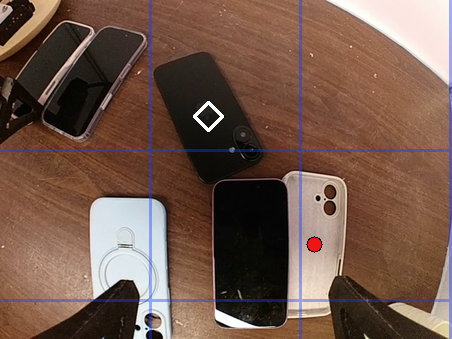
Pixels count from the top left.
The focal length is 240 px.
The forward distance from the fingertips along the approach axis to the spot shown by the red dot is 11.6 centimeters.
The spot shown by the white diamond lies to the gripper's left.
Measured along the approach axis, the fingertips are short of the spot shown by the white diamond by 18.0 centimeters.
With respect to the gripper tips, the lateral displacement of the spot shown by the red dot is 8.6 centimeters to the right.
